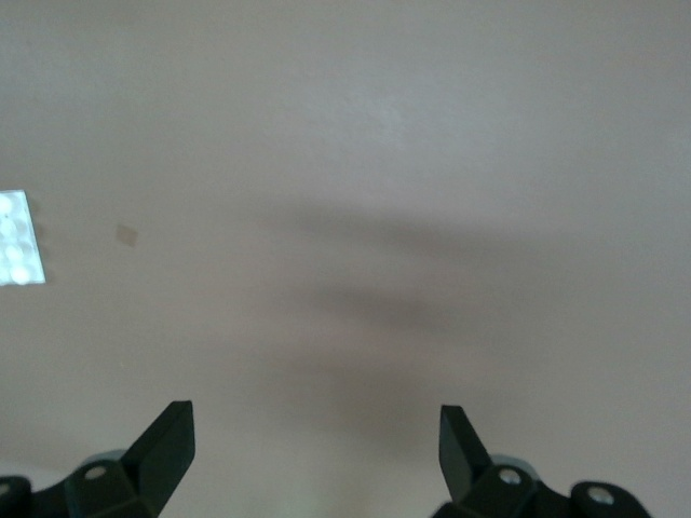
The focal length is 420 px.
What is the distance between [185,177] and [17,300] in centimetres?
32.4

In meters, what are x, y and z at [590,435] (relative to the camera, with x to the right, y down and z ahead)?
(0.320, 0.231, 0.547)

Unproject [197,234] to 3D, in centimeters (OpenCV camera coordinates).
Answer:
(-19.9, -3.4, 54.9)

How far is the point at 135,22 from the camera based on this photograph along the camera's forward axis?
0.500 metres

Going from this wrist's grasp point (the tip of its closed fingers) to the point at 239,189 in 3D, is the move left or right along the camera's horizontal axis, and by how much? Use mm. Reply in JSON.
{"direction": "left", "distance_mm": 128}

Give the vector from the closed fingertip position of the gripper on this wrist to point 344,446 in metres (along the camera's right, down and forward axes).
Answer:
(0.006, 0.204, 0.427)

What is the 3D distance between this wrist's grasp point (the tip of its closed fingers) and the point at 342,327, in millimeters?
391

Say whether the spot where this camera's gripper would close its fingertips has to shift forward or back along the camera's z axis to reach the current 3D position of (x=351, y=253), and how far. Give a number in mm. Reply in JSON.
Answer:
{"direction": "forward", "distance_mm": 367}

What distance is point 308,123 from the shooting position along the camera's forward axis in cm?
50.3

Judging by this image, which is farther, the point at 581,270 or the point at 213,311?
the point at 213,311

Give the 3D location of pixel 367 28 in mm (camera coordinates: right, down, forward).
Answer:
(22, -265, 473)

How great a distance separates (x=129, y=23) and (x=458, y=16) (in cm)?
39.0

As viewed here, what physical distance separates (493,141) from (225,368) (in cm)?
46.1

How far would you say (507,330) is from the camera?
0.530 metres

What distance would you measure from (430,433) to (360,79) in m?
0.468

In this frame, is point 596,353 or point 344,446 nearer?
point 596,353

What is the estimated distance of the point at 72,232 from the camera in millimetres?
568

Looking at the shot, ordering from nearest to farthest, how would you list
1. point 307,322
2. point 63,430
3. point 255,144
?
point 255,144 < point 307,322 < point 63,430

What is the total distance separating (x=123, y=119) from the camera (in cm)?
52.7

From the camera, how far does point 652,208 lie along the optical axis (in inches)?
18.92

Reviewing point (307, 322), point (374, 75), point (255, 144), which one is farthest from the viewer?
point (307, 322)

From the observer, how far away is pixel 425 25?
0.466 metres

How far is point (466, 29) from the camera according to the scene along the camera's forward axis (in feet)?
1.517

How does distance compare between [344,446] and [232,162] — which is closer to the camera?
[232,162]

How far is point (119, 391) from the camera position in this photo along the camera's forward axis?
614 mm

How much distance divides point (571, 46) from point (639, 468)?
1.769ft

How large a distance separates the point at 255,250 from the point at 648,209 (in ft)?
1.564
